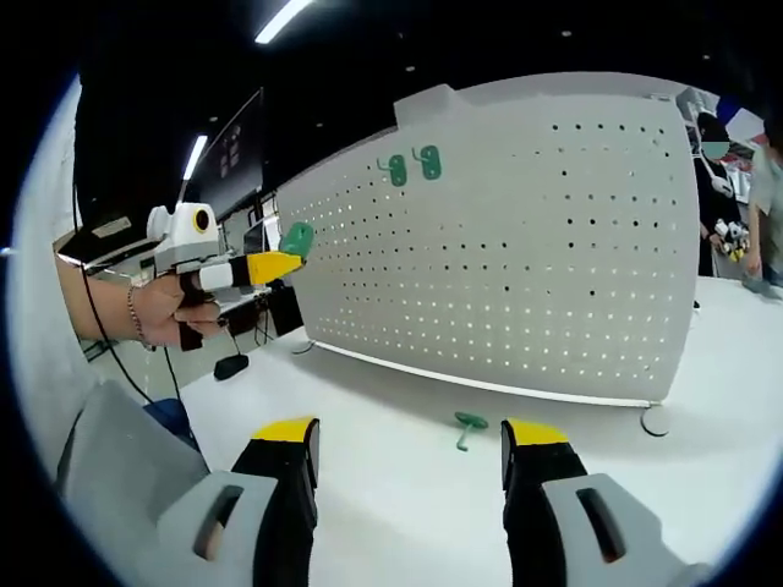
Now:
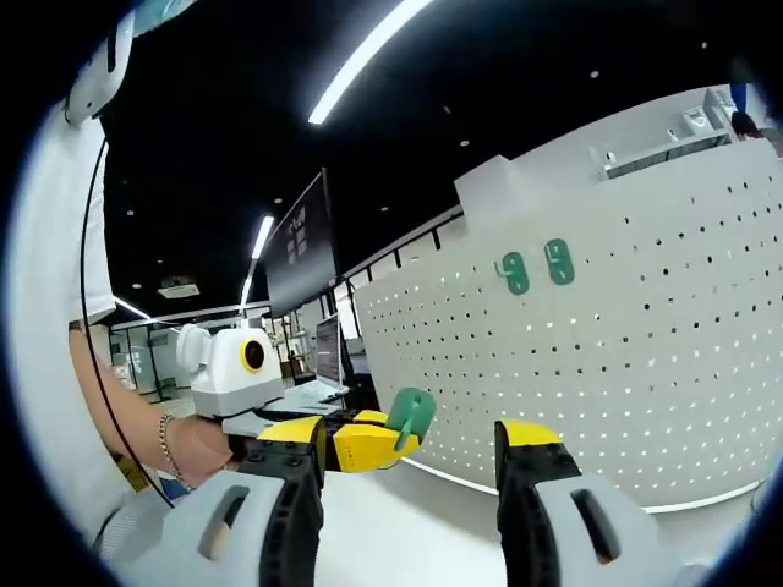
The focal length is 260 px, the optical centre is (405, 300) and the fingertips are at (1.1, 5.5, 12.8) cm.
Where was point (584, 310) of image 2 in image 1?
[461, 209]
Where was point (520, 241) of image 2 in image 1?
[403, 146]
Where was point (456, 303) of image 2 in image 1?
[354, 195]
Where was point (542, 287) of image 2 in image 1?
[417, 181]
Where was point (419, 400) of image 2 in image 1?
[303, 232]
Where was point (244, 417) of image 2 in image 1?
[190, 268]
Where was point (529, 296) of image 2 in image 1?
[407, 188]
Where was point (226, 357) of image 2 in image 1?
[183, 220]
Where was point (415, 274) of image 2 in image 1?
[325, 173]
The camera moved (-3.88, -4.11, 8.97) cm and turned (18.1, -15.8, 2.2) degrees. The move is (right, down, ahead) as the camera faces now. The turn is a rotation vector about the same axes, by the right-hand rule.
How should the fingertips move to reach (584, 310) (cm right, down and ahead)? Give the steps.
Match in image 1: (461, 209)
Lens distortion: too large to triangulate
Depth by eye ≈ 20.2 cm
Right of the camera ≈ 16.8 cm
Down from the camera ≈ 0.9 cm
Offset = (right, down, depth) − fingertips = (16.8, 0.9, 20.2) − (1.1, 5.5, 12.8) = (15.7, -4.6, 7.4) cm
Between the fingers? no
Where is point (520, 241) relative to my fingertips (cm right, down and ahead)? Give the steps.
Match in image 1: (403, 146)
Lens distortion: too large to triangulate
Depth by eye ≈ 24.6 cm
Right of the camera ≈ 11.9 cm
Down from the camera ≈ -6.1 cm
Offset = (right, down, depth) − fingertips = (11.9, -6.1, 24.6) − (1.1, 5.5, 12.8) = (10.8, -11.6, 11.8) cm
Between the fingers? no
